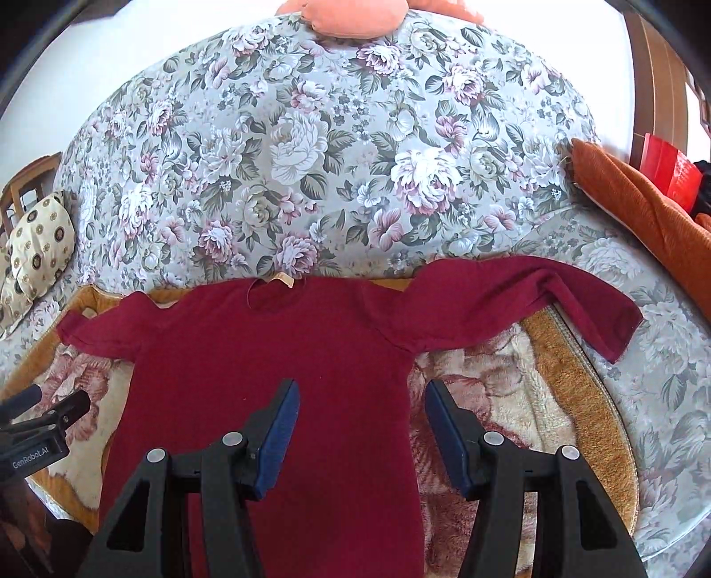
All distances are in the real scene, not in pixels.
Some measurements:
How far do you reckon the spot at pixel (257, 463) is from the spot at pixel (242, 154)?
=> 50.5 cm
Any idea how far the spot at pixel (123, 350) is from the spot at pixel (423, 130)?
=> 60.9 cm
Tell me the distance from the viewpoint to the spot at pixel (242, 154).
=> 40.2 cm
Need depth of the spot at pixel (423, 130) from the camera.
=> 38.3 cm
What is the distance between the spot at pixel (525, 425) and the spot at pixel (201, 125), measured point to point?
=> 69.0 cm
